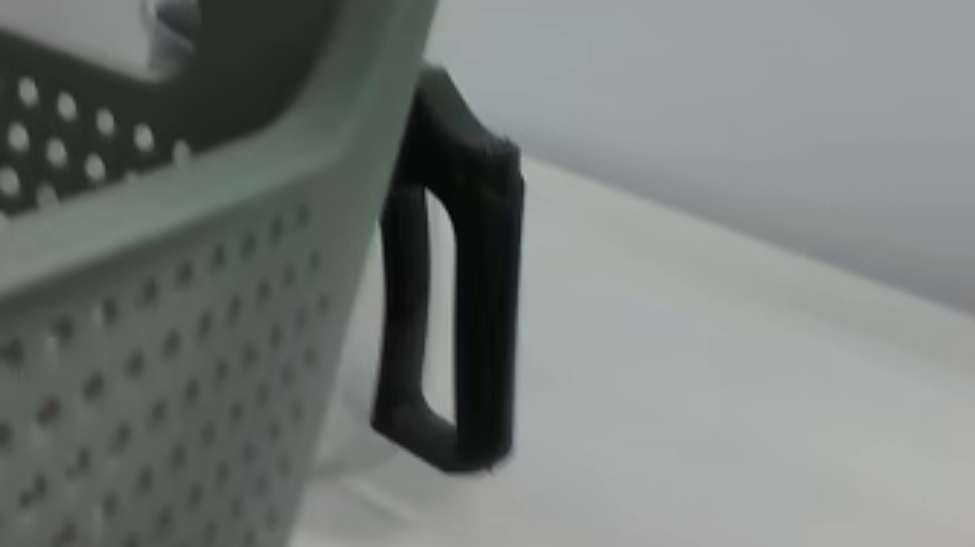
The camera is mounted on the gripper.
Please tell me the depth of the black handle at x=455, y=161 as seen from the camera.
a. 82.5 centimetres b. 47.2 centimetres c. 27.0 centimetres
b.

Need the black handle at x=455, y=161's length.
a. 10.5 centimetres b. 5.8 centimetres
a.

